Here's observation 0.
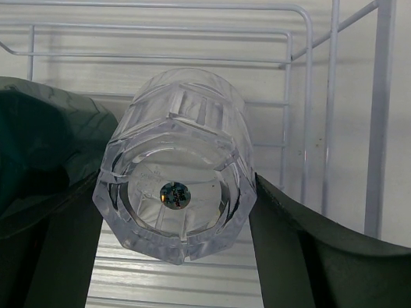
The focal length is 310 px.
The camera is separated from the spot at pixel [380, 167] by thirteen centimetres.
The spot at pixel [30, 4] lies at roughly twenty-four centimetres from the camera.
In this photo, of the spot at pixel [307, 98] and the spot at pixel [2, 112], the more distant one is the spot at pixel [307, 98].
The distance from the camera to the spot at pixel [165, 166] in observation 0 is twelve centimetres.
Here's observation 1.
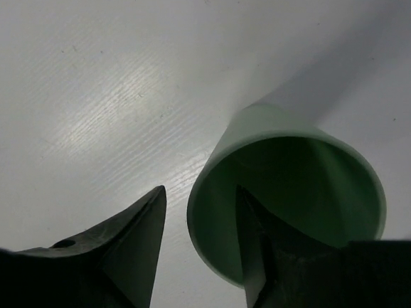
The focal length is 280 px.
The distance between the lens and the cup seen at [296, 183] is twenty-one centimetres.
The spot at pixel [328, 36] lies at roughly twenty-one centimetres from the camera.
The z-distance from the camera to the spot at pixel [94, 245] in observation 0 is thirteen centimetres.
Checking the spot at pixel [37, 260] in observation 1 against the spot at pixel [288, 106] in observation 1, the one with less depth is the spot at pixel [37, 260] in observation 1.
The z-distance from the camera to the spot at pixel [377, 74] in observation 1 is twenty-one centimetres.
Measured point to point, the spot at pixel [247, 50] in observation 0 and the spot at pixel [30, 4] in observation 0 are eighteen centimetres apart.
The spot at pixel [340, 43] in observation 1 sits twenty-one centimetres from the camera.
